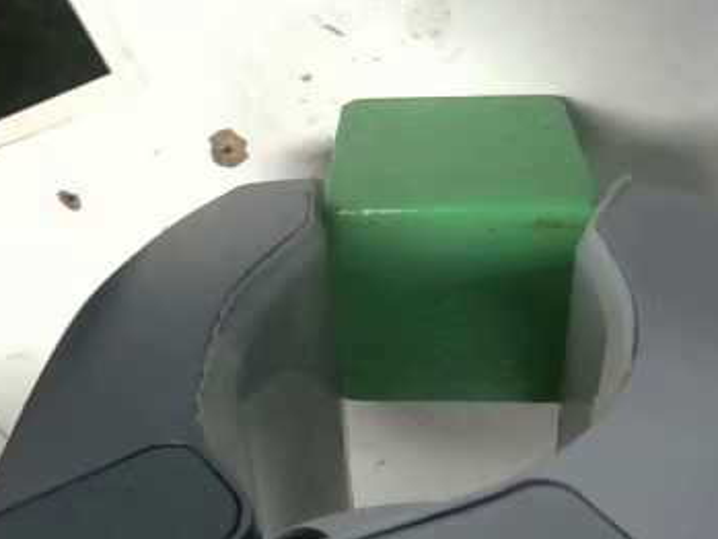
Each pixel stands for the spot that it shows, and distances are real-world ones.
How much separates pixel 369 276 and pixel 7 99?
0.294ft

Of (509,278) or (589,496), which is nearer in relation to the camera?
(589,496)

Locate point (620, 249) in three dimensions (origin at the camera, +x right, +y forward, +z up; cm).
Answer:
(3.0, 9.2, 0.2)

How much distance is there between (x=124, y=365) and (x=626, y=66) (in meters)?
0.10

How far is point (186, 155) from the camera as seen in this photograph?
0.16 metres

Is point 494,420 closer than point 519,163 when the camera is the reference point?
No

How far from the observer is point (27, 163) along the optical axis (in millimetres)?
166

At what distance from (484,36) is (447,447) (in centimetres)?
10.5

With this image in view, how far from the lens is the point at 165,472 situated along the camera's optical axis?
72mm

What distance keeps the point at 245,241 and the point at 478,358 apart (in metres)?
0.04

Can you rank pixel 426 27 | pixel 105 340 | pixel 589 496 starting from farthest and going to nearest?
pixel 426 27 > pixel 105 340 > pixel 589 496

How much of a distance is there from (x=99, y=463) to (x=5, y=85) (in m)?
0.11

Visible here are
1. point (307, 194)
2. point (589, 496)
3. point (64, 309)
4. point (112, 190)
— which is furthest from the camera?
point (64, 309)

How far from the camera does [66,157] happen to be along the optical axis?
164 mm

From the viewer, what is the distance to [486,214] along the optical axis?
0.364ft

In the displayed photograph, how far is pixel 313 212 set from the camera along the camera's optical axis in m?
0.11

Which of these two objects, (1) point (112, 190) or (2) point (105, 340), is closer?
(2) point (105, 340)

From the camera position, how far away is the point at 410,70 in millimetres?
147

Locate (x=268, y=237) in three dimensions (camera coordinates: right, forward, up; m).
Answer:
(-0.012, 0.103, 0.004)

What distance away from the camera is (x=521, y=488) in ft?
0.21

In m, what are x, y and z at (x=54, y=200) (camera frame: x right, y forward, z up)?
(-0.066, 0.171, 0.015)

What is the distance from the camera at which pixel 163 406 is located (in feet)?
0.26

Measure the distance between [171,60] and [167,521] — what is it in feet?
0.34
